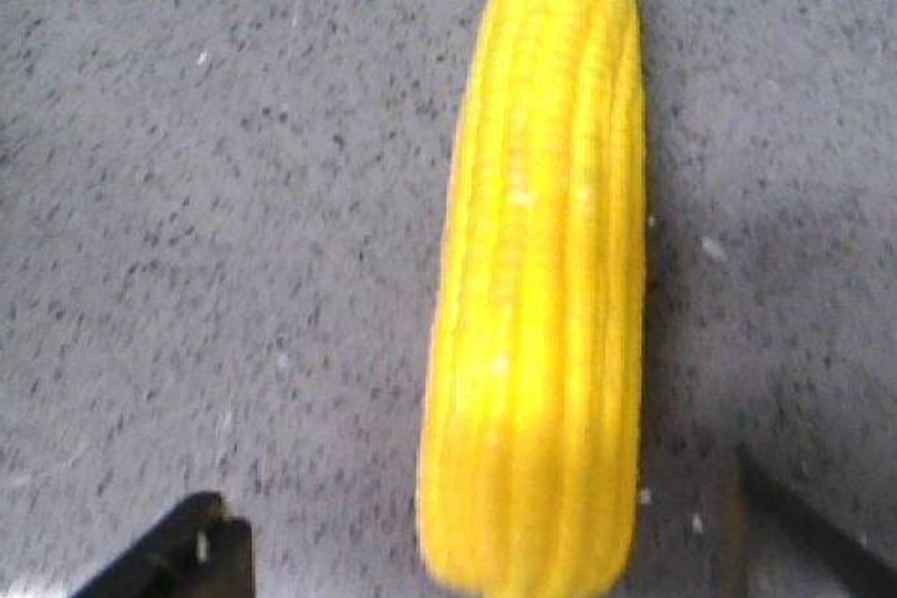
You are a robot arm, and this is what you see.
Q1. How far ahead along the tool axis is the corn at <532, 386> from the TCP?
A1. approximately 0.082 m

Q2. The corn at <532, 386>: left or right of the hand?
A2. right

